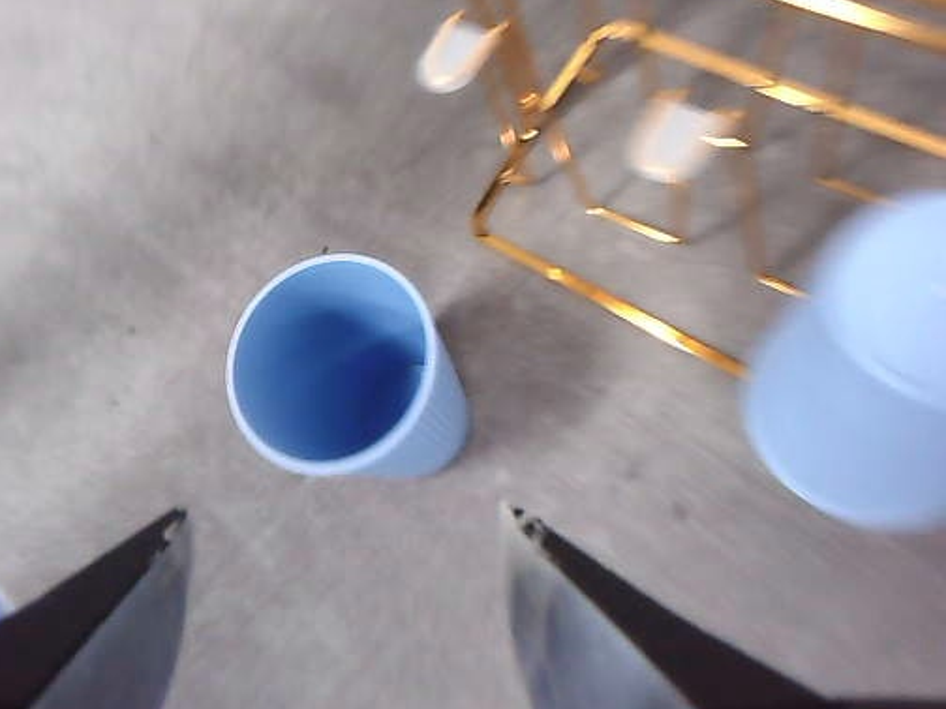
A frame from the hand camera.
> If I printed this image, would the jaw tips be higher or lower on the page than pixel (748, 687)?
The jaw tips are higher in the image.
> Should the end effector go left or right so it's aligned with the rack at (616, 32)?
I'd say right.
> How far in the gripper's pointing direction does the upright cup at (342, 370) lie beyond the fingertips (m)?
0.254 m ahead.
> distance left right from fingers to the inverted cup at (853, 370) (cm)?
Roughly 12.6 cm right for the inverted cup at (853, 370).
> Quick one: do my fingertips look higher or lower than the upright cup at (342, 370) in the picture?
The fingertips are lower in the picture.
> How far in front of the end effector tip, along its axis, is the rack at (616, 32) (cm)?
The rack at (616, 32) is 34.8 cm ahead.
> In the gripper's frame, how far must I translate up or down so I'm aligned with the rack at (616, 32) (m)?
The up/down move of the end effector in its own frame that lines it up with the rack at (616, 32) is 0.074 m up.
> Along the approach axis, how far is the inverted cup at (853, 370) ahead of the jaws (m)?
0.100 m ahead.
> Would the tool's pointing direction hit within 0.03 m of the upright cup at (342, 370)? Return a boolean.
false
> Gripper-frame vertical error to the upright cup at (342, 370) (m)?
The up/down offset of the upright cup at (342, 370) from the tool axis, in the gripper's own frame, is 0.069 m down.
